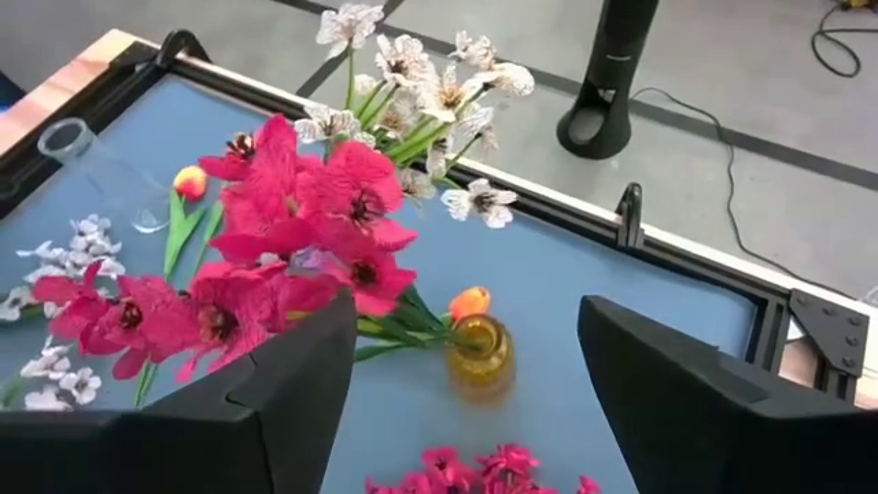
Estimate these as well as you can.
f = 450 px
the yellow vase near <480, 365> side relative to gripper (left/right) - Right
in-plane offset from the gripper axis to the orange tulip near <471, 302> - 2 centimetres to the right, 15 centimetres down
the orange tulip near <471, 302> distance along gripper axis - 28 centimetres
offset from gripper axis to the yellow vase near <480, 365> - 2 centimetres to the right, 15 centimetres down
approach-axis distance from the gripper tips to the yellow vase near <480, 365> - 19 centimetres
